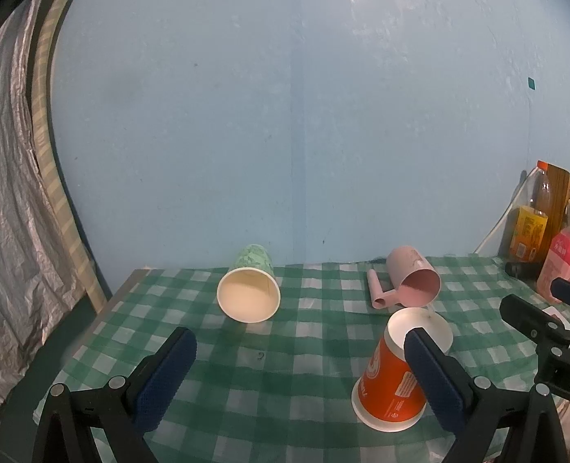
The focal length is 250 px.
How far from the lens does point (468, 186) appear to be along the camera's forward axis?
42.1 centimetres

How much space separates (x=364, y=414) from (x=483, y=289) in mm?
361

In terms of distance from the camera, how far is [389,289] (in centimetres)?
39.9

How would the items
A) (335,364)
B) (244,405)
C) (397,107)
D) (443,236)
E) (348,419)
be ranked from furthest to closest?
(443,236) > (397,107) > (335,364) > (244,405) > (348,419)

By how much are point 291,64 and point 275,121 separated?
0.106 meters

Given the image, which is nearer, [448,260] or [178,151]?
[178,151]

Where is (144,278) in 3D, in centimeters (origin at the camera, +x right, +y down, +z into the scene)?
(-29.0, 9.0, 45.1)

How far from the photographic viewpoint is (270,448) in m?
0.169

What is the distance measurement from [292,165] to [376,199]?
165 millimetres

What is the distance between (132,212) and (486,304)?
706mm

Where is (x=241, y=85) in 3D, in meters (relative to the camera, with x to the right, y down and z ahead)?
(-0.075, -0.246, 0.367)

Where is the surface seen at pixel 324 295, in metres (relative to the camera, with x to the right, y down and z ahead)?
(0.064, 0.103, 0.398)

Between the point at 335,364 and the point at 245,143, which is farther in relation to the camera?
the point at 245,143

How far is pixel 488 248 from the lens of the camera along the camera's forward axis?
1.545 feet

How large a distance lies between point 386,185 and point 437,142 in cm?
13.9

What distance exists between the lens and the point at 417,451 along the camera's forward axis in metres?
0.143

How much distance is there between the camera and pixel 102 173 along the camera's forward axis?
0.418m

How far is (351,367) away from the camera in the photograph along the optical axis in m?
0.259

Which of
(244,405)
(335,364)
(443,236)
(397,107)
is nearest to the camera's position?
(244,405)

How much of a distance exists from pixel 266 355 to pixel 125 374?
0.640ft

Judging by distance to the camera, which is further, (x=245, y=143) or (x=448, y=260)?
(x=448, y=260)

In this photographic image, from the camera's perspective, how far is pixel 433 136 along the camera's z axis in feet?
1.273

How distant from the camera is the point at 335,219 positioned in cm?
45.8
